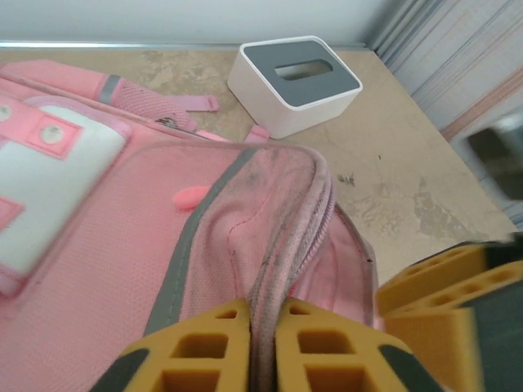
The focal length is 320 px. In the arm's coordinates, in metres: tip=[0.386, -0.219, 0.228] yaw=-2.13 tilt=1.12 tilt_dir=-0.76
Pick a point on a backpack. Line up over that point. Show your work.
Backpack: at (106, 269)
Spot straight below the gripper: (265, 314)
Offset right in the image: about -0.057 m
Offset up in the image: about 0.055 m
Image right, in the arm's axes = (cos(yaw), sin(yaw)) = (cos(-2.13), sin(-2.13)) = (-0.531, -0.848)
Image up, in the arm's axes = (-sin(yaw), cos(yaw)) = (0.848, -0.531)
Move = offset right * image right + offset up * image up = -0.057 * (-0.531, -0.848) + 0.055 * (0.848, -0.531) = (0.077, 0.019) m
New position = tip + move = (0.386, -0.219) + (0.077, 0.019) = (0.463, -0.200) m
Distance to move = sqrt(0.077^2 + 0.019^2) = 0.079 m
Lined up before moving (within 0.02 m)? 0.079 >= 0.02, so no
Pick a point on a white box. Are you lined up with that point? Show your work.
White box: at (294, 77)
Spot straight below the gripper: (265, 314)
Offset right in the image: about 0.106 m
Offset up in the image: about 0.372 m
Image right, in the arm's axes = (cos(yaw), sin(yaw)) = (cos(-2.13), sin(-2.13)) = (-0.531, -0.848)
Image up, in the arm's axes = (-sin(yaw), cos(yaw)) = (0.848, -0.531)
Move = offset right * image right + offset up * image up = 0.106 * (-0.531, -0.848) + 0.372 * (0.848, -0.531) = (0.259, -0.287) m
New position = tip + move = (0.386, -0.219) + (0.259, -0.287) = (0.645, -0.506) m
Distance to move = sqrt(0.259^2 + (-0.287)^2) = 0.387 m
Lined up (within 0.02 m)? 0.387 >= 0.02, so no
